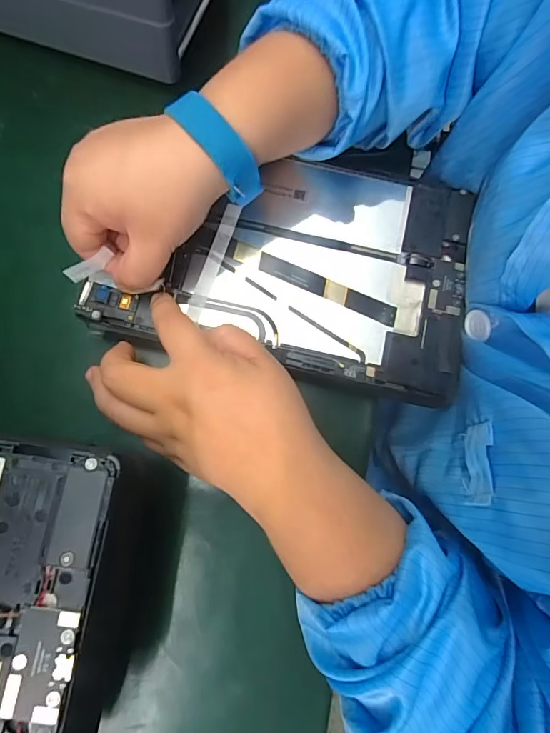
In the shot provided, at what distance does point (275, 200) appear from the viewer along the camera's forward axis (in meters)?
0.284

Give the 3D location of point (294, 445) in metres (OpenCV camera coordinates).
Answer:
(0.010, 0.040, 0.211)

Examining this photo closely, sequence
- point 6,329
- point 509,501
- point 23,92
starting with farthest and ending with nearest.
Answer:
point 23,92, point 6,329, point 509,501

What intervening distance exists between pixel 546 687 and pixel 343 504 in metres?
0.110

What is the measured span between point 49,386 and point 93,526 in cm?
13.6

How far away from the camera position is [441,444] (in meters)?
0.252

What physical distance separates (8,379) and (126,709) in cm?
21.0

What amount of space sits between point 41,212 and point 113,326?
112mm

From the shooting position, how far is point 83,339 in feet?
0.902

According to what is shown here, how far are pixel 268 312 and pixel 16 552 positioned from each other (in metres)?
0.176

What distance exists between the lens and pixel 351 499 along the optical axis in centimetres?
21.2

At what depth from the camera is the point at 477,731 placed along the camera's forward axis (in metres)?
0.183

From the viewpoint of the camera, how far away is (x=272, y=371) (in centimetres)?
22.6

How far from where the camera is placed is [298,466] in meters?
0.208

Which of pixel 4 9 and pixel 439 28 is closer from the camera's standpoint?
pixel 439 28

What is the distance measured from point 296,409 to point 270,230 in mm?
127

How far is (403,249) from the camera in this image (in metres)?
0.275

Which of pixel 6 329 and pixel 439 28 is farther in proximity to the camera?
pixel 6 329

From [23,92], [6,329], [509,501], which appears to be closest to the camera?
[509,501]

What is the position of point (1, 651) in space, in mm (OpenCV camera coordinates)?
(-99, 103, 151)

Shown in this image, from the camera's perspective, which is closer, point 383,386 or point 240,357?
point 240,357

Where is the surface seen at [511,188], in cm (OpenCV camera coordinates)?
(12.4, -9.4, 21.9)

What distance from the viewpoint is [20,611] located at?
6.03 inches
